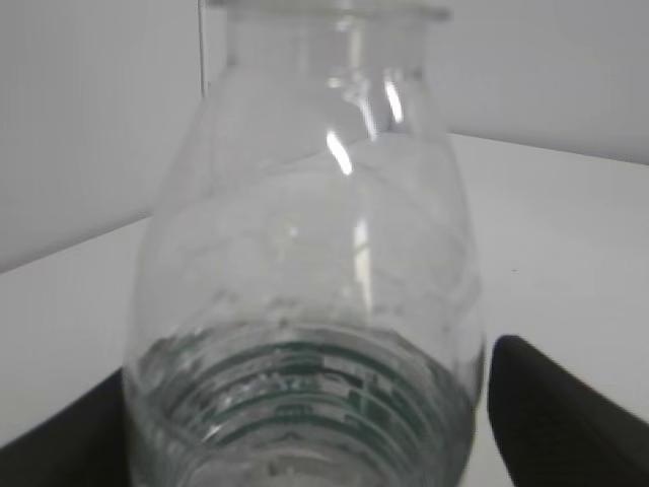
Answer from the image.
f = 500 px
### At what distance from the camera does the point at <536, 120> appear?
Relative to the camera, the point at <536, 120> sits at a depth of 65.7 cm.

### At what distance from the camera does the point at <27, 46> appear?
Relative to the camera, the point at <27, 46> sits at a depth of 29.2 cm.

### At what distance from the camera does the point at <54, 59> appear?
Relative to the camera, the point at <54, 59> sits at a depth of 30.7 cm.

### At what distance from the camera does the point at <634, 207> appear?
Relative to the camera, the point at <634, 207> sits at a depth of 46.3 cm.

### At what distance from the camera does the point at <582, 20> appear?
Relative to the camera, the point at <582, 20> sits at a depth of 59.6 cm.

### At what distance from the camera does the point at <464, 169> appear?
Relative to the camera, the point at <464, 169> sits at a depth of 55.0 cm.

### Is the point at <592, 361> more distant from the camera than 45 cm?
no

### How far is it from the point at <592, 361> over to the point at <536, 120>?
distance from the point at <592, 361> to the point at <536, 120> is roughly 48.2 cm

